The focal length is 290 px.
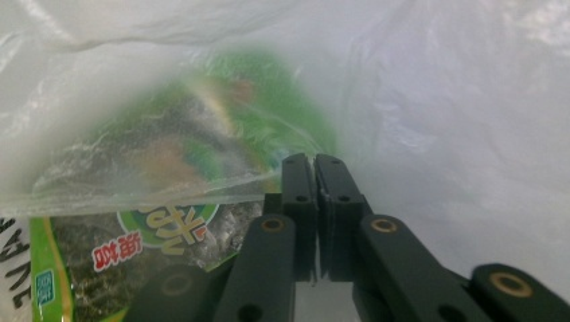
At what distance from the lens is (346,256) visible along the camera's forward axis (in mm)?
76

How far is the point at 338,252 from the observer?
7.6 centimetres
